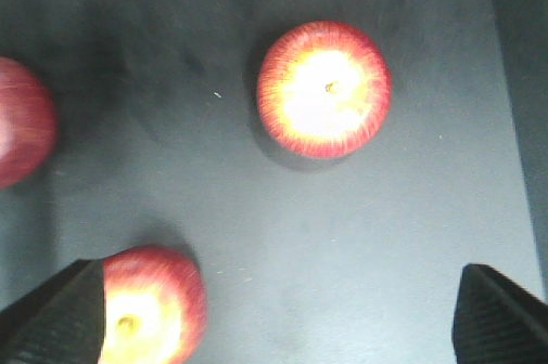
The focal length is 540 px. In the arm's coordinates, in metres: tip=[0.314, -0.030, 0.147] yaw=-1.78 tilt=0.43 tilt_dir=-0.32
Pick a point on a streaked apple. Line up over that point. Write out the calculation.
Streaked apple: pixel (323, 80)
Going straight down, the gripper lands at: (263, 234)
Offset right in the image ≈ 0.030 m
Offset up in the image ≈ 0.088 m
Image right, in the arm's axes = (cos(yaw), sin(yaw)) = (cos(-1.78), sin(-1.78)) = (-0.208, -0.978)
Image up, in the arm's axes = (-sin(yaw), cos(yaw)) = (0.978, -0.208)
Move = offset right × image right + offset up × image up = 0.030 × (-0.208, -0.978) + 0.088 × (0.978, -0.208) = (0.080, -0.048) m
Target = tip + move = (0.314, -0.030) + (0.080, -0.048) = (0.394, -0.078) m
Length of the move = √(0.080² + (-0.048)²) = 0.093 m
Lined up already (within 0.02 m)? 0.093 ≥ 0.02, so no
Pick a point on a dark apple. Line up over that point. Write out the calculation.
Dark apple: pixel (152, 282)
Going straight down, the gripper lands at: (263, 234)
Offset right in the image ≈ -0.059 m
Offset up in the image ≈ -0.022 m
Image right, in the arm's axes = (cos(yaw), sin(yaw)) = (cos(-1.78), sin(-1.78)) = (-0.208, -0.978)
Image up, in the arm's axes = (-sin(yaw), cos(yaw)) = (0.978, -0.208)
Move = offset right × image right + offset up × image up = -0.059 × (-0.208, -0.978) + (-0.022) × (0.978, -0.208) = (-0.009, 0.062) m
Target = tip + move = (0.314, -0.030) + (-0.009, 0.062) = (0.305, 0.032) m
Length of the move = √((-0.009)² + 0.062²) = 0.063 m
Lined up already (within 0.02 m)? 0.063 ≥ 0.02, so no
